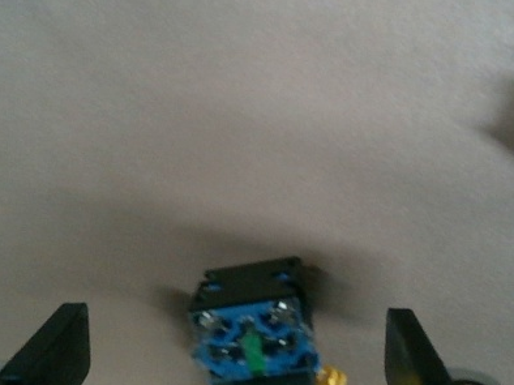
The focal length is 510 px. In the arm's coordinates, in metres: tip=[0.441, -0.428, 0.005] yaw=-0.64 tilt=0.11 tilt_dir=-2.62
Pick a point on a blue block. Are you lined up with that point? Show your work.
Blue block: pixel (251, 336)
Where the gripper would land: (238, 337)
Offset right in the picture ~ 0.006 m
Offset up in the picture ~ 0.011 m
Picture right, in the arm's axes = (cos(yaw), sin(yaw)) = (cos(-0.64), sin(-0.64)) = (0.802, -0.597)
Picture up, in the arm's axes = (-sin(yaw), cos(yaw)) = (0.597, 0.802)
Move = offset right * picture right + offset up * picture up = 0.006 * (0.802, -0.597) + 0.011 * (0.597, 0.802) = (0.011, 0.005) m
New position = tip + move = (0.441, -0.428) + (0.011, 0.005) = (0.452, -0.423) m
Length of the move = sqrt(0.011**2 + 0.005**2) = 0.012 m
Lined up (within 0.02 m)? 0.012 < 0.02, so yes
